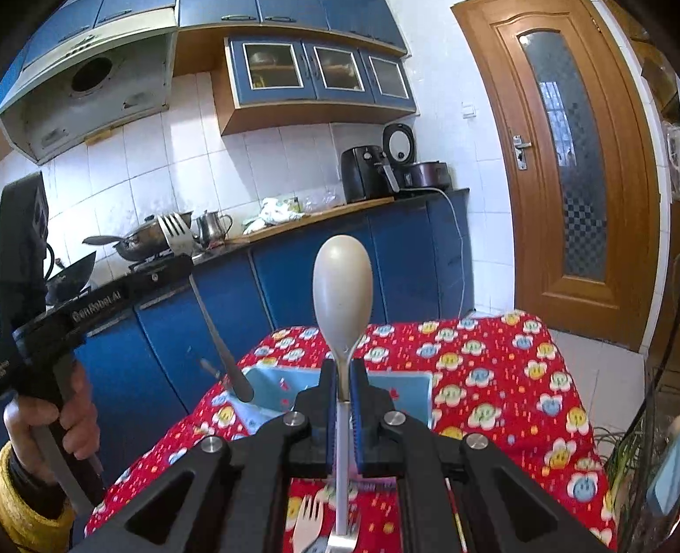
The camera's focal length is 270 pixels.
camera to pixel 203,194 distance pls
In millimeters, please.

1094

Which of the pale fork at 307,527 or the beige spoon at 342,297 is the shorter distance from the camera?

beige spoon

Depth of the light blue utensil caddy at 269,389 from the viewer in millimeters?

280

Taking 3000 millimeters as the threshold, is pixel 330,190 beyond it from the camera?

No

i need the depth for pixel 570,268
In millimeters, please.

994

